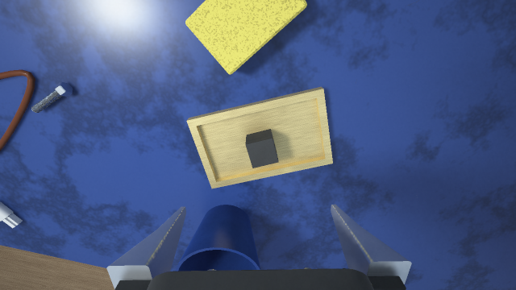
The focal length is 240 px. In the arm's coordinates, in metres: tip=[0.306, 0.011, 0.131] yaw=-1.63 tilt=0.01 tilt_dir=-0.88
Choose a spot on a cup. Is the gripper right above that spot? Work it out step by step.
Cup: pixel (224, 236)
Spot straight below the gripper: (256, 126)
Offset right in the picture: about -0.035 m
Offset up in the picture: about -0.097 m
Picture right, in the arm's axes = (cos(yaw), sin(yaw)) = (cos(-1.63), sin(-1.63)) = (-0.059, -0.998)
Picture up, in the arm's axes = (-sin(yaw), cos(yaw)) = (0.998, -0.059)
Move = offset right * picture right + offset up * picture up = -0.035 * (-0.059, -0.998) + (-0.097) * (0.998, -0.059) = (-0.095, 0.041) m
Goal = tip + move = (0.306, 0.011) + (-0.095, 0.041) = (0.211, 0.052) m
Length of the move = sqrt((-0.095)^2 + 0.041^2) = 0.103 m
Lined up (within 0.02 m)? 0.103 >= 0.02, so no
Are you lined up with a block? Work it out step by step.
Block: pixel (261, 148)
Spot straight below the gripper: (256, 126)
Offset right in the picture: about 0.005 m
Offset up in the picture: about -0.014 m
Picture right, in the arm's axes = (cos(yaw), sin(yaw)) = (cos(-1.63), sin(-1.63)) = (-0.059, -0.998)
Picture up, in the arm's axes = (-sin(yaw), cos(yaw)) = (0.998, -0.059)
Move = offset right * picture right + offset up * picture up = 0.005 * (-0.059, -0.998) + (-0.014) * (0.998, -0.059) = (-0.014, -0.004) m
Goal = tip + move = (0.306, 0.011) + (-0.014, -0.004) = (0.292, 0.007) m
Length of the move = sqrt((-0.014)^2 + (-0.004)^2) = 0.015 m
Lined up (within 0.02 m)? 0.015 < 0.02, so yes
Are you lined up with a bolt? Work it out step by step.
Bolt: pixel (53, 97)
Spot straight below the gripper: (256, 126)
Offset right in the picture: about -0.205 m
Offset up in the picture: about 0.039 m
Picture right, in the arm's axes = (cos(yaw), sin(yaw)) = (cos(-1.63), sin(-1.63)) = (-0.059, -0.998)
Picture up, in the arm's axes = (-sin(yaw), cos(yaw)) = (0.998, -0.059)
Move = offset right * picture right + offset up * picture up = -0.205 * (-0.059, -0.998) + 0.039 * (0.998, -0.059) = (0.051, 0.202) m
Goal = tip + move = (0.306, 0.011) + (0.051, 0.202) = (0.357, 0.213) m
Length of the move = sqrt(0.051^2 + 0.202^2) = 0.208 m
Lined up (within 0.02 m)? 0.208 >= 0.02, so no
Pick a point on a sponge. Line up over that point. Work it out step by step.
Sponge: pixel (240, 26)
Spot straight below the gripper: (256, 126)
Offset right in the picture: about -0.012 m
Offset up in the picture: about 0.099 m
Picture right, in the arm's axes = (cos(yaw), sin(yaw)) = (cos(-1.63), sin(-1.63)) = (-0.059, -0.998)
Picture up, in the arm's axes = (-sin(yaw), cos(yaw)) = (0.998, -0.059)
Move = offset right * picture right + offset up * picture up = -0.012 * (-0.059, -0.998) + 0.099 * (0.998, -0.059) = (0.100, 0.006) m
Goal = tip + move = (0.306, 0.011) + (0.100, 0.006) = (0.406, 0.017) m
Length of the move = sqrt(0.100^2 + 0.006^2) = 0.100 m
Already lined up (within 0.02 m)? 0.100 >= 0.02, so no
